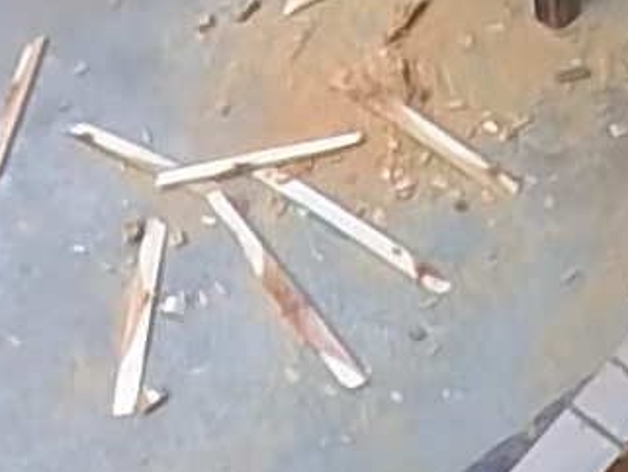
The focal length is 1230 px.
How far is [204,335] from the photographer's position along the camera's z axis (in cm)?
118.8

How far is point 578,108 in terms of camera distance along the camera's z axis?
1.336 metres

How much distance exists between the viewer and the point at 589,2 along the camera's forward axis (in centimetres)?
144.3

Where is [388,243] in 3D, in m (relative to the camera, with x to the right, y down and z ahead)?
(0.074, 0.008, 1.231)

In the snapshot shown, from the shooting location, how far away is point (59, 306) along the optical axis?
3.992ft

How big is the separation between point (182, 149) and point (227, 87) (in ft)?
0.347

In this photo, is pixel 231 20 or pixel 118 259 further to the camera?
pixel 231 20

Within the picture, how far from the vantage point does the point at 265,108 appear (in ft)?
4.495

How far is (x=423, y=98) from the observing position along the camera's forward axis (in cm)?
134.9

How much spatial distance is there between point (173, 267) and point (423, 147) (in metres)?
0.293

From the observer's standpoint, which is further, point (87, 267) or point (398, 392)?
point (87, 267)

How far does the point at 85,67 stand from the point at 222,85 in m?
0.159

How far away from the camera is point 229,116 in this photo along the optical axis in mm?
1373

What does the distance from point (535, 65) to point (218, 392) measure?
52.2cm

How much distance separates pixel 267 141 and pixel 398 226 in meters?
0.180

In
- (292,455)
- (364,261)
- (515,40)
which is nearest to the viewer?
(292,455)

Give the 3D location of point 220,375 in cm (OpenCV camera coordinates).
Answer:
(-8.8, 13.0, 116.1)

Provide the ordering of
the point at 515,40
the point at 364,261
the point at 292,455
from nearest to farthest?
1. the point at 292,455
2. the point at 364,261
3. the point at 515,40

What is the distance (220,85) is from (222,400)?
1.326 ft

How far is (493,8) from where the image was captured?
142.0cm

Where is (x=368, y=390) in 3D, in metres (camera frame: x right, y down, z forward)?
(0.050, 0.141, 1.134)

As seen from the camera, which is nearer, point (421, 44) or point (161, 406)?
point (161, 406)

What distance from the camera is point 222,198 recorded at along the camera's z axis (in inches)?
50.16
